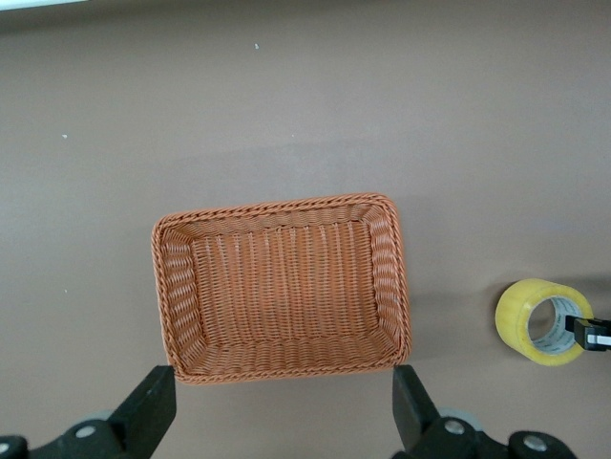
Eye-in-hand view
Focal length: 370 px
Q: Tell me the distance between the camera and point (364, 167). Tell me briefly.
A: I'd say 0.547 meters.
Q: What is the distance between the camera and point (446, 224)? Tell me briefly.
A: It's about 0.549 meters away.
Q: How much distance separates the camera from point (89, 347)? Tell me briefly.
A: Somewhere near 0.572 meters.
Q: I'd like the distance from the camera to point (297, 189). Tell me briefly.
A: Somewhere near 0.552 meters.
